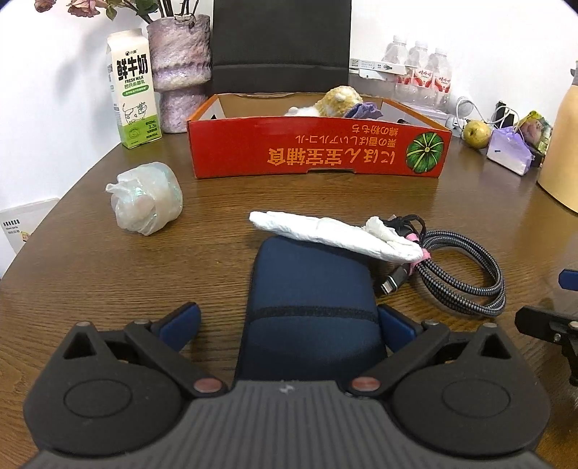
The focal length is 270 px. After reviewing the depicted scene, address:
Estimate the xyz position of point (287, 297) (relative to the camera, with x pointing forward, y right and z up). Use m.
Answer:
(0.132, 0.000, -0.028)

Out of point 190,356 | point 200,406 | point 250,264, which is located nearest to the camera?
point 200,406

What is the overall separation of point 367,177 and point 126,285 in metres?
0.28

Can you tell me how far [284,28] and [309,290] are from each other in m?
0.46

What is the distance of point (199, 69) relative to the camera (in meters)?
0.40

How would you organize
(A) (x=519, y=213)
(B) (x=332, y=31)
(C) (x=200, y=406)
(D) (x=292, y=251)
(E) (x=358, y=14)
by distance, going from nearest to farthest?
(C) (x=200, y=406) → (D) (x=292, y=251) → (A) (x=519, y=213) → (B) (x=332, y=31) → (E) (x=358, y=14)

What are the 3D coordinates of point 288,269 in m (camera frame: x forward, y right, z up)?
(0.147, 0.001, -0.016)

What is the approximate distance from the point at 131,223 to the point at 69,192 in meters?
0.22

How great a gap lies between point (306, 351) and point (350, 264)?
6.4 cm

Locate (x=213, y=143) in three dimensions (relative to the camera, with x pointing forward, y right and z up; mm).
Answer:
(268, -79, 104)

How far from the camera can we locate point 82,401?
41 mm

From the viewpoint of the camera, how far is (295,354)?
10.8cm

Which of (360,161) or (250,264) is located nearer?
(250,264)

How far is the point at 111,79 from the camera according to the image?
337 mm

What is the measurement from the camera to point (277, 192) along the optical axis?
27.1 centimetres

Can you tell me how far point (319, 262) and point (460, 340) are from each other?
0.09 meters

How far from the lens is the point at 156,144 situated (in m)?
0.42

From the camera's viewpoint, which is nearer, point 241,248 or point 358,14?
point 241,248

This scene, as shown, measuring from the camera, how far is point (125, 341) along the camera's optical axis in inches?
3.12

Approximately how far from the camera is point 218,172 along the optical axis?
292 millimetres

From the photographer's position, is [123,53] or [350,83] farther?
[350,83]

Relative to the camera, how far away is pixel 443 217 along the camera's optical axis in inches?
9.65

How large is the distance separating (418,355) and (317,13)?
519 millimetres
